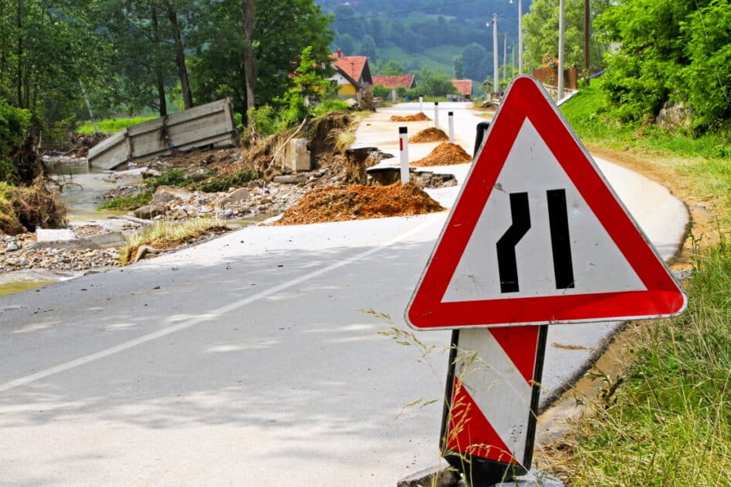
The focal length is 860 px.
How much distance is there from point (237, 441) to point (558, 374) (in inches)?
77.0

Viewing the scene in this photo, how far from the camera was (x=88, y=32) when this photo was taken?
89.5ft

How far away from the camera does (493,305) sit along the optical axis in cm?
300

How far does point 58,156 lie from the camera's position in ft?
160

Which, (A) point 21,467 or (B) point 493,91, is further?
(B) point 493,91

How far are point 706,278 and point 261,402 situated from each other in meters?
3.24

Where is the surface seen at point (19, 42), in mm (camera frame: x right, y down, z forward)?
(-10146, -5897, 25130)

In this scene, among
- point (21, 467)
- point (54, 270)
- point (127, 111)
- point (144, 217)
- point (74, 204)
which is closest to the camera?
point (21, 467)

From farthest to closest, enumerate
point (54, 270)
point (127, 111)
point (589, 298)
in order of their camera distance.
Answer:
point (127, 111) > point (54, 270) > point (589, 298)

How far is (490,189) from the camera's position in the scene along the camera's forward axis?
2977 millimetres

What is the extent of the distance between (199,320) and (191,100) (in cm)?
3970

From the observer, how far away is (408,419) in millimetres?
4372

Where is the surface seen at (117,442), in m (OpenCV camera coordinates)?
(-1.21, 0.97, 4.17)

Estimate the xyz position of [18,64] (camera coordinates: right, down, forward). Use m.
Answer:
(-10.35, -5.34, 25.59)

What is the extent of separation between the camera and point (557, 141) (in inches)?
117

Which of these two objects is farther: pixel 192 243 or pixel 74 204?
pixel 74 204

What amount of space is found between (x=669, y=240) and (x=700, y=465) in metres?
6.65

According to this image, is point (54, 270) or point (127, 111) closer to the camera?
point (54, 270)

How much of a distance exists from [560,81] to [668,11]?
18849 mm

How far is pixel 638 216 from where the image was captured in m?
11.2

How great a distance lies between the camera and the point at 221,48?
4485 cm

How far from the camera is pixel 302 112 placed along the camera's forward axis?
30905 mm

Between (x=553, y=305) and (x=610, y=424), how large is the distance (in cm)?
87
